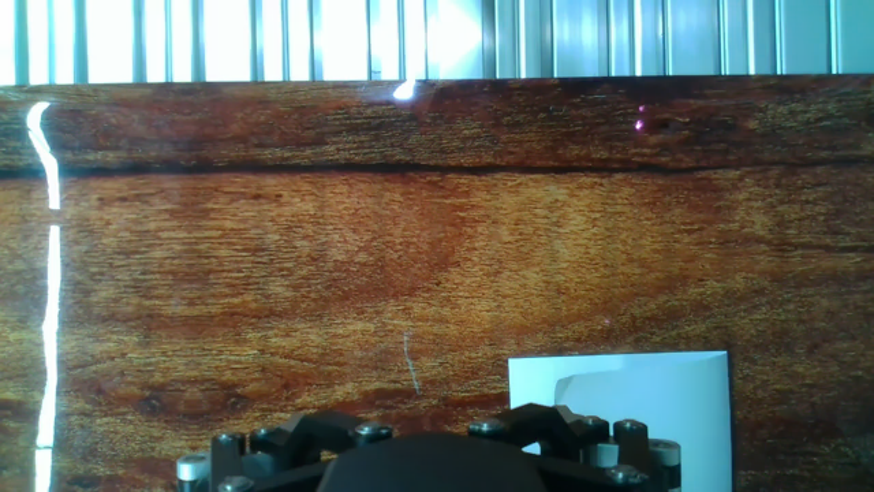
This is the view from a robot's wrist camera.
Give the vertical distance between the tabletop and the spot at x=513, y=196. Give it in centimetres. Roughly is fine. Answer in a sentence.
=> It's 0 centimetres up.
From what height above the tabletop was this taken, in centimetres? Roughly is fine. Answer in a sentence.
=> It's 43 centimetres up.
